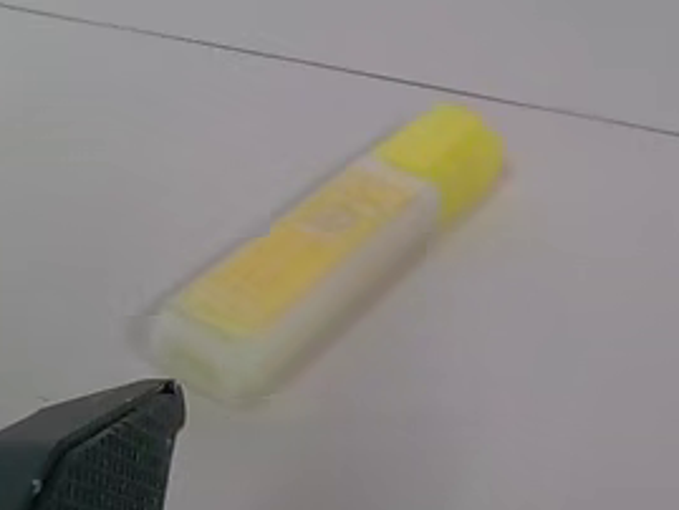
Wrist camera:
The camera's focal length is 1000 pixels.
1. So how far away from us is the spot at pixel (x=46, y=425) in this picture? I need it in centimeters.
8.1 cm, roughly.
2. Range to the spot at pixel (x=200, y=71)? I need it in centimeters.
30.6 cm from the camera.
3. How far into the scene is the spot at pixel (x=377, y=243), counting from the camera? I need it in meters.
Around 0.228 m.
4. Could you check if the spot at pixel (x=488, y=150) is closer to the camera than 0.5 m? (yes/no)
yes
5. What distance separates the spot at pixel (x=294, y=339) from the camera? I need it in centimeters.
About 20.3 cm from the camera.
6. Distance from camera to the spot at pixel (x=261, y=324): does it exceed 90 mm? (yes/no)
yes
